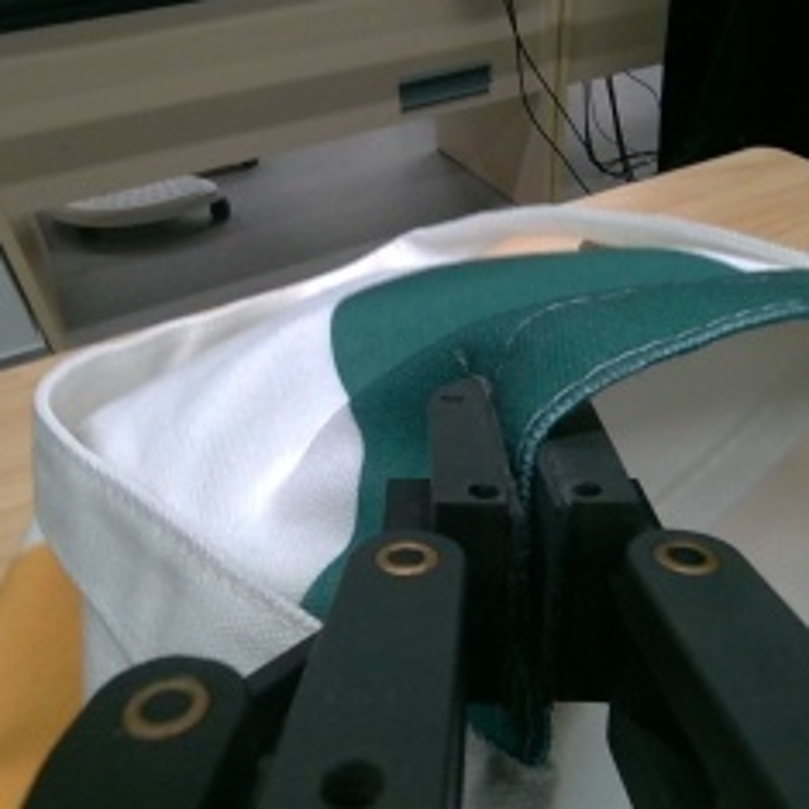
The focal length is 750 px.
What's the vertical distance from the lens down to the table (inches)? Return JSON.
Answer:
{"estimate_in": 10.9}
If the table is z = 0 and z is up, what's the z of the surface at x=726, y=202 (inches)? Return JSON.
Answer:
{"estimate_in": 0.0}
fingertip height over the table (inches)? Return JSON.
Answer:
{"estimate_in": 7.9}
